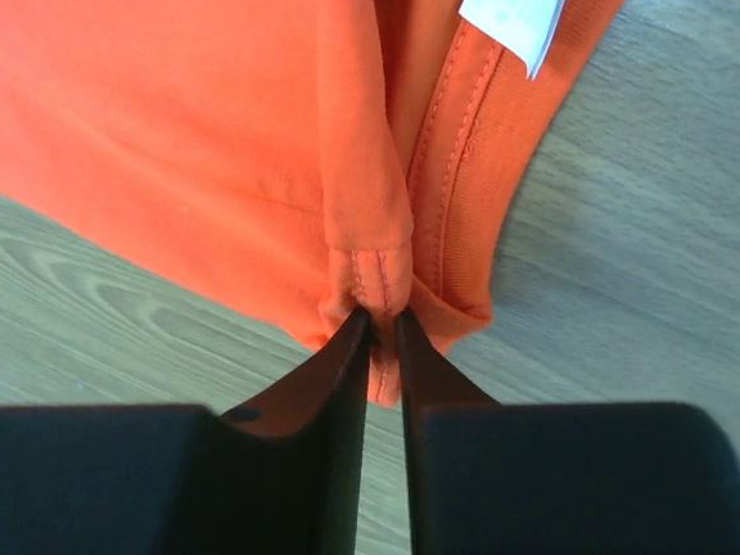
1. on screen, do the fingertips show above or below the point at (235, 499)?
above
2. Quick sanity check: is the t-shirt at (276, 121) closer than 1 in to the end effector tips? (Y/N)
N
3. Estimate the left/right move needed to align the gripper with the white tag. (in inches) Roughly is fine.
right by 1 in
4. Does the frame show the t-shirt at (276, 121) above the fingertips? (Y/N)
Y
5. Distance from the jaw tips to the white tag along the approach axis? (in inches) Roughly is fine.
~1 in
